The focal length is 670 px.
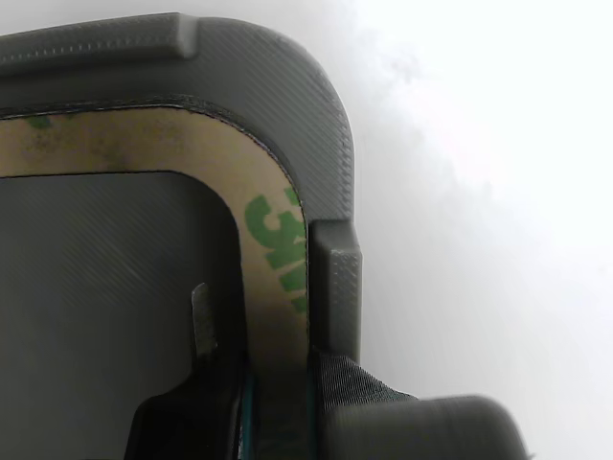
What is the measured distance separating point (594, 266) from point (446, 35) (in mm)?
91

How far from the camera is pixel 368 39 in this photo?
0.601ft

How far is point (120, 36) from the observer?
0.364 feet

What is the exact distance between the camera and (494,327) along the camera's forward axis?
0.687 ft

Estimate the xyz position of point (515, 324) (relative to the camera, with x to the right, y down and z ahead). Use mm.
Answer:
(66, 26, 210)

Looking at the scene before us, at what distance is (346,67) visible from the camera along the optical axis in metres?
0.186

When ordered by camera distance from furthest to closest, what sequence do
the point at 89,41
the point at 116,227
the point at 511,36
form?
the point at 511,36, the point at 116,227, the point at 89,41

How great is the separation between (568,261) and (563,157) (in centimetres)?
3.5

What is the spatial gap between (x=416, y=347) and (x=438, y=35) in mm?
99

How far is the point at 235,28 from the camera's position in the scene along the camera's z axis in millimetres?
131

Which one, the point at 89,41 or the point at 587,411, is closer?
the point at 89,41

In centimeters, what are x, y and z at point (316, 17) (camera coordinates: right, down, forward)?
(0.0, -6.6, 18.1)

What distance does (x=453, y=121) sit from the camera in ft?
0.625

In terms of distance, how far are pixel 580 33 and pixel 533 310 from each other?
0.093m

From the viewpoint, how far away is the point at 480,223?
0.654 feet

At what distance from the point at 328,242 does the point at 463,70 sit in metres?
0.089

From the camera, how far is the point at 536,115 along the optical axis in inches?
7.48

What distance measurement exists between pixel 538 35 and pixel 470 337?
0.100 meters

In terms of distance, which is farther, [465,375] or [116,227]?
[465,375]

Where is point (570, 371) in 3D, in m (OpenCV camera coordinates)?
(0.090, 0.045, 0.215)

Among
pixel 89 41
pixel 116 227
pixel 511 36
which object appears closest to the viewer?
pixel 89 41

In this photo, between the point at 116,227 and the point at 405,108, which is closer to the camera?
the point at 116,227

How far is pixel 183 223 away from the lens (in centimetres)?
14.0
